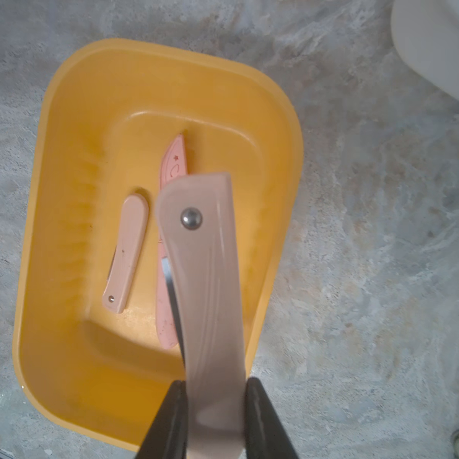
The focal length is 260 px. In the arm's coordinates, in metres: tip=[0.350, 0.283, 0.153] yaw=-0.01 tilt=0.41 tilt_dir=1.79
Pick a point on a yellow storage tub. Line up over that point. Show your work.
Yellow storage tub: pixel (131, 93)
Going straight down, the gripper lands at: (217, 387)
Gap right in the image ~ -0.076 m
Gap up in the image ~ 0.147 m
Image right, in the arm's axes = (cos(yaw), sin(yaw)) = (cos(-0.01), sin(-0.01)) = (1.000, -0.010)
Image up, in the arm's axes = (-sin(yaw), cos(yaw)) = (0.010, 1.000)
Move = gap right * image right + gap up * image up = -0.076 * (1.000, -0.010) + 0.147 * (0.010, 1.000) = (-0.075, 0.148) m
Target = tip + move = (0.350, 0.283) + (-0.075, 0.148) = (0.275, 0.431) m
Length of the move = sqrt((-0.075)**2 + 0.148**2) = 0.166 m
Lined up already (within 0.02 m)? 0.166 >= 0.02, so no
